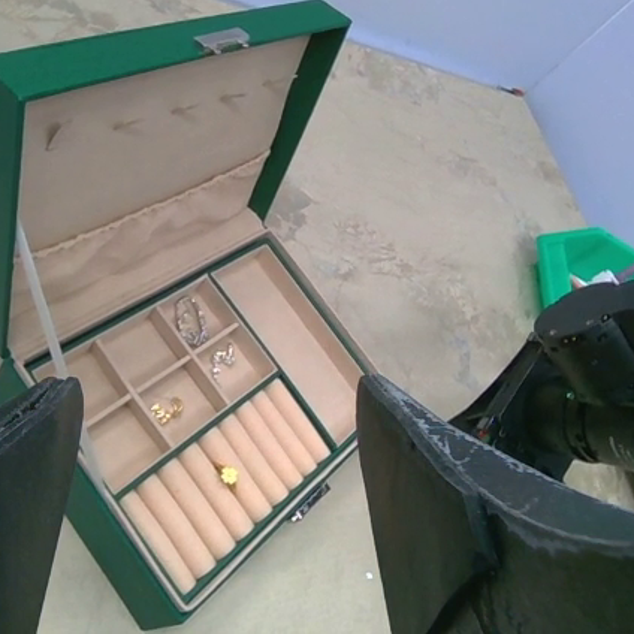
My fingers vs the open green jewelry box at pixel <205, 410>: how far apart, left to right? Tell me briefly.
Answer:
Maybe 21 mm to the left.
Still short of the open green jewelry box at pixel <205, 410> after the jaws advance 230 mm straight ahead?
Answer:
Nope
